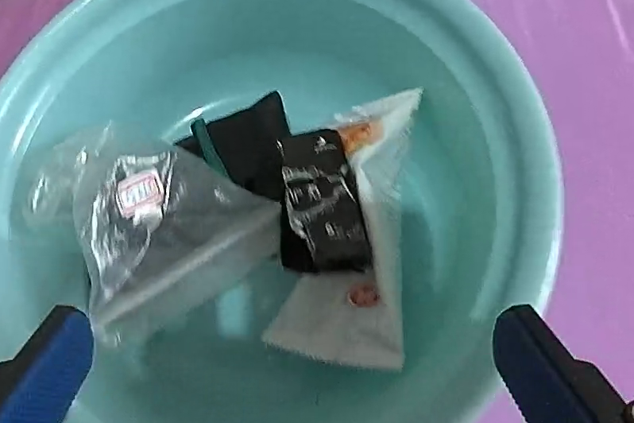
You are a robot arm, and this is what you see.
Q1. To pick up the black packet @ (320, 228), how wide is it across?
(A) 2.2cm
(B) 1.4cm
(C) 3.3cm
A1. (C) 3.3cm

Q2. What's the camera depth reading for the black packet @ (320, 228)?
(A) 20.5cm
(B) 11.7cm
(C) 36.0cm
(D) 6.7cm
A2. (A) 20.5cm

